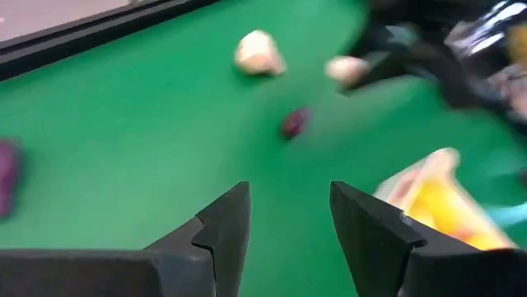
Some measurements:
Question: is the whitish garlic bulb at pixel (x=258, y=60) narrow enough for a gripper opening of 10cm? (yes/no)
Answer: Yes

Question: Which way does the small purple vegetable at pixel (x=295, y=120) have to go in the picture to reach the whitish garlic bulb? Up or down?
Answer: Up

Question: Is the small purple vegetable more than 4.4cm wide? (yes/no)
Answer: No

